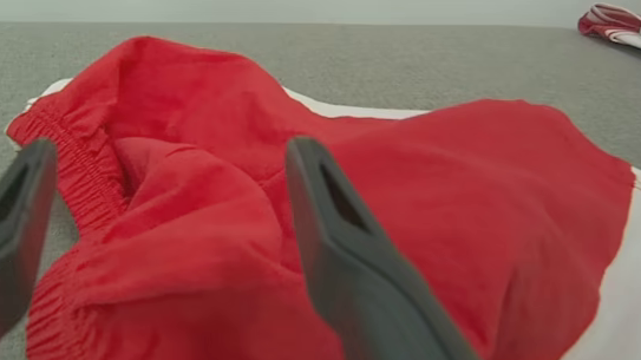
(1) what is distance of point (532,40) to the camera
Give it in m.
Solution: It's roughly 0.485 metres from the lens.
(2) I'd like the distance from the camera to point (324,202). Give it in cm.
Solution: About 9.1 centimetres.
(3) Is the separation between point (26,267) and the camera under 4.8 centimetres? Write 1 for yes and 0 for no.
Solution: 0
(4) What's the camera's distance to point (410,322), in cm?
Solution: 7.5 centimetres from the camera.
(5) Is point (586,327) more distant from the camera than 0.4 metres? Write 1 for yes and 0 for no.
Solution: 0
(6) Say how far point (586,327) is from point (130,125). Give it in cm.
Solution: Approximately 17.8 centimetres.
